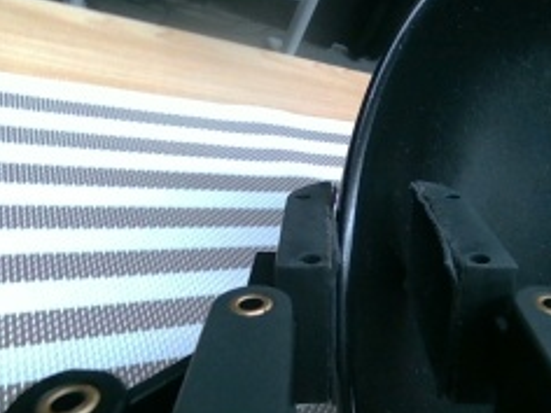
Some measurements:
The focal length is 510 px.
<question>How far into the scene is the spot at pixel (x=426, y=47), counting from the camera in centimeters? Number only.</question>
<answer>12.3</answer>
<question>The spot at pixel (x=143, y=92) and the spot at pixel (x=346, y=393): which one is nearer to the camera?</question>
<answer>spot at pixel (x=346, y=393)</answer>
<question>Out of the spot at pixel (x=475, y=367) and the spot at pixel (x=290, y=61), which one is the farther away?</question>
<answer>spot at pixel (x=290, y=61)</answer>
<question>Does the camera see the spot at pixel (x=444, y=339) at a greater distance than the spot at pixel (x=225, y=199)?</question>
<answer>no</answer>
